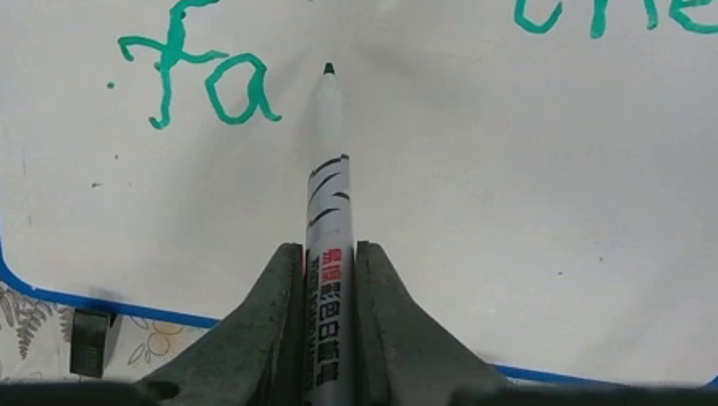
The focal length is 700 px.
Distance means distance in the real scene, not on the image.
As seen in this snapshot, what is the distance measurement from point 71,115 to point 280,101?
69 millimetres

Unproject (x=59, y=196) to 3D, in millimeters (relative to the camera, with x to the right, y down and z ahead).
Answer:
(-106, -2, 243)

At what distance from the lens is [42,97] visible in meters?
0.219

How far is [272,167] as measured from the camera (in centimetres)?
23.5

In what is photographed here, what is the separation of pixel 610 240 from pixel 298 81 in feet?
0.412

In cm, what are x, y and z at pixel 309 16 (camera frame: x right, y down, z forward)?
(-1.5, -5.5, 20.3)

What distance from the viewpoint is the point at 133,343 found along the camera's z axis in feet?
0.965

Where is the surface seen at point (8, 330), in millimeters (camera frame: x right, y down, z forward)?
(-146, 53, 287)

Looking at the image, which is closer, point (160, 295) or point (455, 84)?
point (455, 84)

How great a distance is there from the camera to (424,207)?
0.245m

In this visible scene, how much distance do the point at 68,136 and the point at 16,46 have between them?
34 mm

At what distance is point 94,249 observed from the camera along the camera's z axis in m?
0.258

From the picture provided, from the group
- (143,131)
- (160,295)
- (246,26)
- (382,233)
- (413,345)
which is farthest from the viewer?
(160,295)

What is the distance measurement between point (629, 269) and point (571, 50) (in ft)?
0.310

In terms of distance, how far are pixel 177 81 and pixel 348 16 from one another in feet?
0.189

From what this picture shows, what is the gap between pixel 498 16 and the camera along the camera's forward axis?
0.202 meters

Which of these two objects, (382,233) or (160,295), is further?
(160,295)

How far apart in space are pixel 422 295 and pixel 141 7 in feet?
0.479

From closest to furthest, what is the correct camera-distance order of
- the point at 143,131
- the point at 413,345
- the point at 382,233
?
the point at 413,345, the point at 143,131, the point at 382,233

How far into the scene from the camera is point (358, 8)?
201 mm

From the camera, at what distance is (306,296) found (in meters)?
0.130

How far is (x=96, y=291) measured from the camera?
27.2 centimetres

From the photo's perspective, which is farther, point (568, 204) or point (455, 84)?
point (568, 204)
